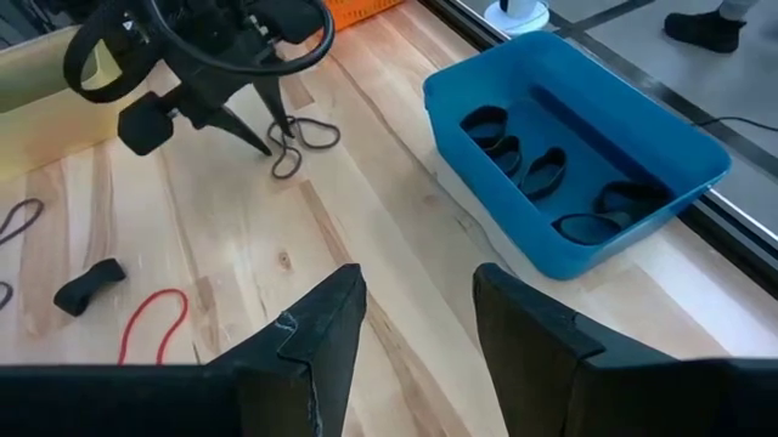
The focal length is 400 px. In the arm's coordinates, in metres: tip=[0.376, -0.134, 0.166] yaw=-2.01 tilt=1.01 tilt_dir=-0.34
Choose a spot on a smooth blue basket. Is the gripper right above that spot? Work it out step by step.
Smooth blue basket: pixel (576, 109)
Going straight down, the gripper lands at: (444, 408)
Gap right in the picture ~ 0.132 m
Gap up in the picture ~ 0.225 m
Picture right, in the arm's axes = (cos(yaw), sin(yaw)) = (cos(-2.01), sin(-2.01)) = (-0.425, -0.905)
Picture up, in the arm's axes = (-sin(yaw), cos(yaw)) = (0.905, -0.425)
Move = gap right * picture right + gap up * picture up = 0.132 * (-0.425, -0.905) + 0.225 * (0.905, -0.425) = (0.148, -0.215) m
Goal = tip + move = (0.376, -0.134) + (0.148, -0.215) = (0.524, -0.349) m
Distance to move = sqrt(0.148**2 + (-0.215)**2) = 0.261 m
Lined up (within 0.02 m)? 0.261 >= 0.02, so no
